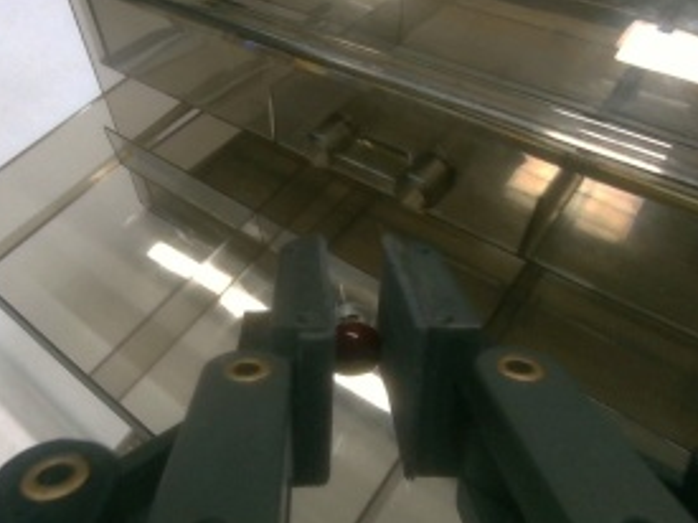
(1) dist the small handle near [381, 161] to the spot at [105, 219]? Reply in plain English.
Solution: From the small handle near [381, 161] to the spot at [105, 219] it is 0.158 m.
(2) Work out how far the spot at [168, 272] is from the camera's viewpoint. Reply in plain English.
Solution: From where the picture was taken, the spot at [168, 272] is about 0.217 m away.
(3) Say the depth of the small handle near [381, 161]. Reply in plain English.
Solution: Relative to the camera, the small handle near [381, 161] sits at a depth of 0.127 m.
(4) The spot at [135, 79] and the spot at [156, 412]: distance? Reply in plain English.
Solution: The distance separating the spot at [135, 79] and the spot at [156, 412] is roughly 0.110 m.
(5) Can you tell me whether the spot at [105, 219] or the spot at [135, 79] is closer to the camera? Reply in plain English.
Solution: Of the spot at [105, 219] and the spot at [135, 79], the lower depth value goes to the spot at [135, 79].
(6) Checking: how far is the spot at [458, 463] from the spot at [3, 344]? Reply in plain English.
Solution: The spot at [3, 344] lies at a distance from the spot at [458, 463] of about 0.184 m.
